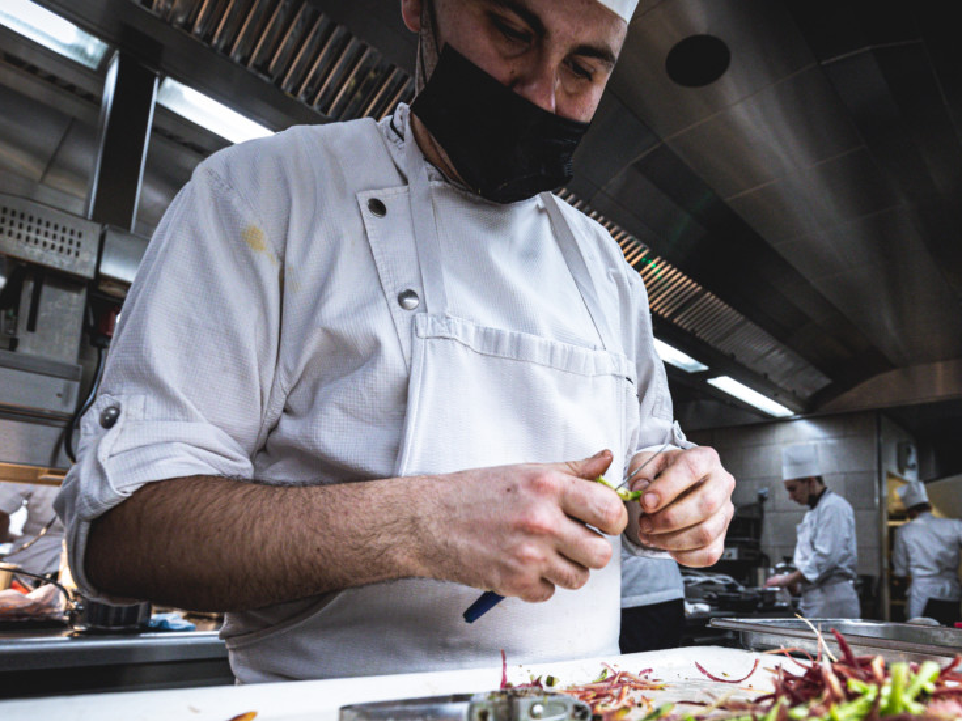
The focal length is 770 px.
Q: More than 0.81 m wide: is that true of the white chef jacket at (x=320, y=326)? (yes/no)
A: No
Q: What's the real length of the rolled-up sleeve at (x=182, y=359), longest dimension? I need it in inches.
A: 12.9 in
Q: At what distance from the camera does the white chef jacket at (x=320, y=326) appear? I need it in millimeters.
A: 647 mm
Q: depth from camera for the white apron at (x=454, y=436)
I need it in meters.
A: 0.669 m
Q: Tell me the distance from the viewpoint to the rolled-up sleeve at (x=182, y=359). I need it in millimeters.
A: 595 mm
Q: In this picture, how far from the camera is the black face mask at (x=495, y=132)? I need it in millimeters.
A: 749 mm
